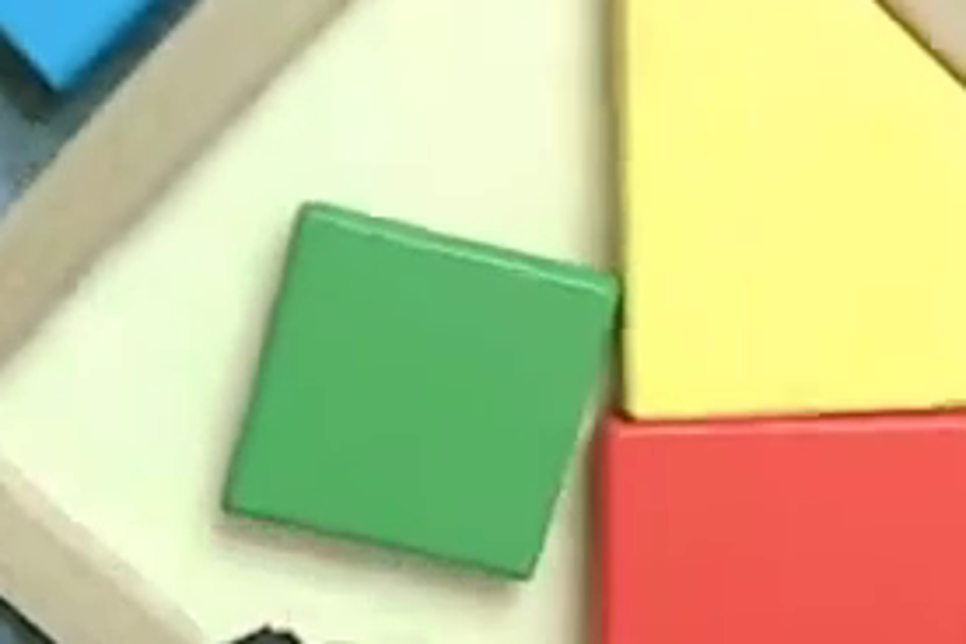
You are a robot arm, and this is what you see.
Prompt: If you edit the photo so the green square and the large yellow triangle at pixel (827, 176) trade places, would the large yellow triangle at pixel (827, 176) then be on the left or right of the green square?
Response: Left

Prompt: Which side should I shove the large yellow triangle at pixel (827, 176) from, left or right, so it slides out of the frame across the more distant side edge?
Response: Right

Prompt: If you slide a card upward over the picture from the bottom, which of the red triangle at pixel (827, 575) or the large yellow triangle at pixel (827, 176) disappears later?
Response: The large yellow triangle

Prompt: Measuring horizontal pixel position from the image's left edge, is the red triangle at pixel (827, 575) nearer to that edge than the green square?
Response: No

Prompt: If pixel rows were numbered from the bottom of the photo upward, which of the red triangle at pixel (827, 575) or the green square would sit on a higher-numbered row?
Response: The green square

